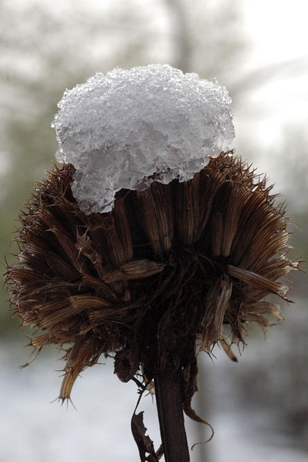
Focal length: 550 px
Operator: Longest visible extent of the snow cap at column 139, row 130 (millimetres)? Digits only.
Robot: 25
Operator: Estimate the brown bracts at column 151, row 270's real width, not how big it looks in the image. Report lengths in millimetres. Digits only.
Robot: 41
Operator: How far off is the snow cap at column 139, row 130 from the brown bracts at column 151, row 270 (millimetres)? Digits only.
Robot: 19
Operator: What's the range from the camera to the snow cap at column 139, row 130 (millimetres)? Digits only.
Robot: 75
